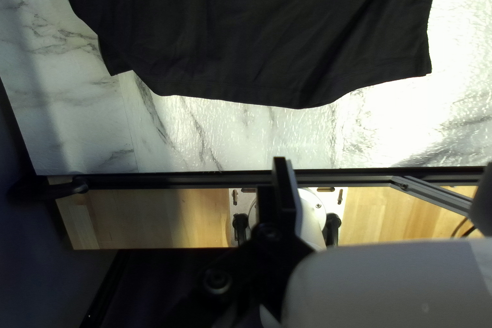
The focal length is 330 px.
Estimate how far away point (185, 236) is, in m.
0.580
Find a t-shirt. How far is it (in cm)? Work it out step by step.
Location: (272, 52)
Opposite edges: (101, 54), (428, 54)
Span in pixels = 428 - 101 = 327 px
Actual span ~ 40.2 cm
Depth = focal length * actual span / span in pixels = 330 * 40.2 / 327 = 40.6 cm
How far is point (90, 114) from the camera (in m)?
0.460
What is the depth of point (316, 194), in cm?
53.5
